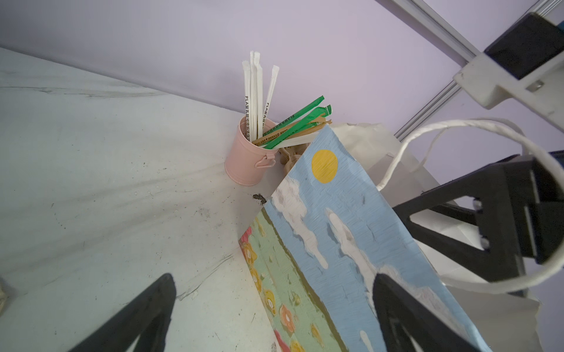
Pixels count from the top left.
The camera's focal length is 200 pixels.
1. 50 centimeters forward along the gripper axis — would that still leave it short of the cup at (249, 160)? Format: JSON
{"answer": false}
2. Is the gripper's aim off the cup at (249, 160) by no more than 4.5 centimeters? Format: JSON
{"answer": false}
